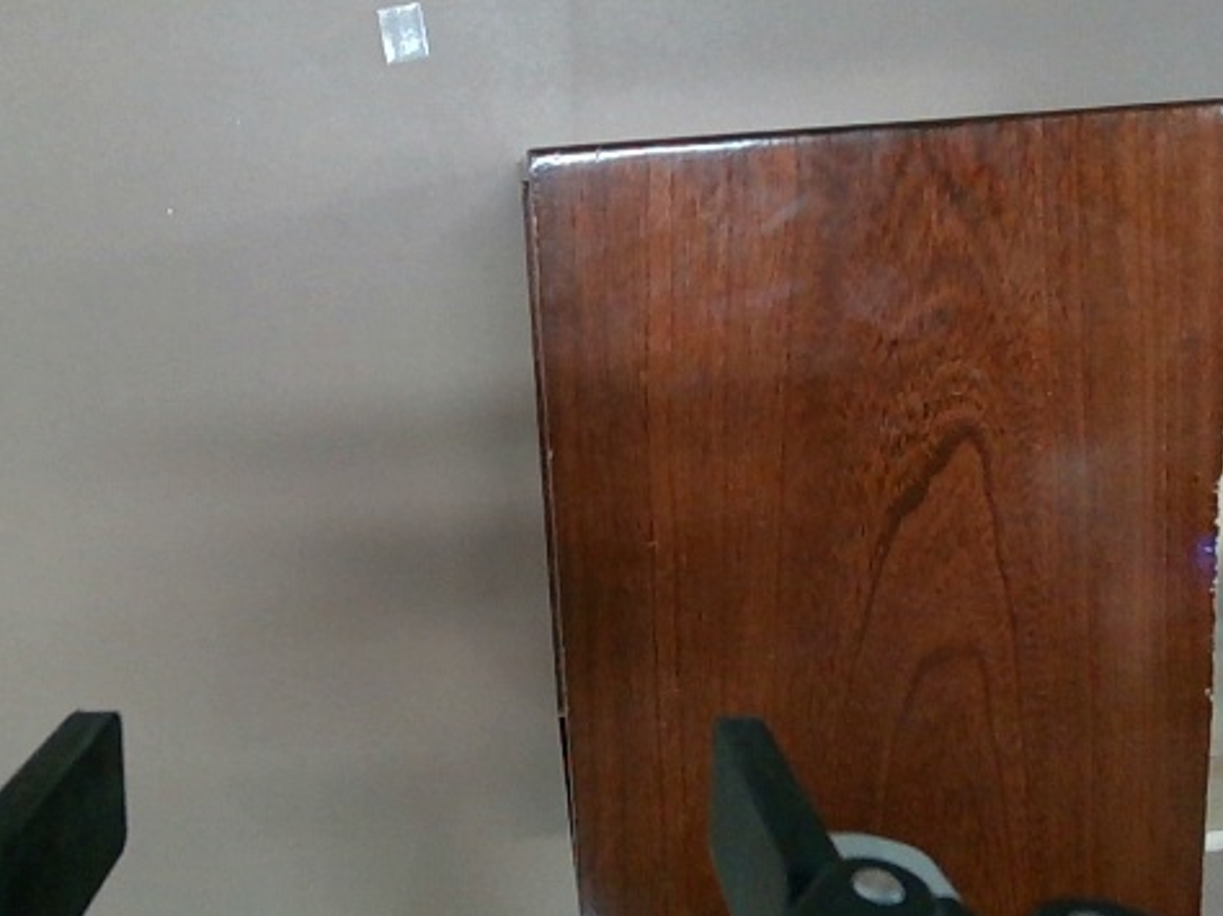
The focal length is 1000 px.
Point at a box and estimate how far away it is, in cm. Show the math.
Position in the image: (888, 504)
Edge pixels: (550, 562), (1214, 517)
Size in the image = √((1214 - 550)² + (562 - 517)²) = 666 px
Actual size ≈ 25.4 cm
Depth = focal length × actual size / size in the image = 1000 × 25.4 / 666 = 38.1 cm
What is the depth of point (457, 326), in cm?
57.9
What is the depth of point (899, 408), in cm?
37.1
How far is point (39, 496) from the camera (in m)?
0.60
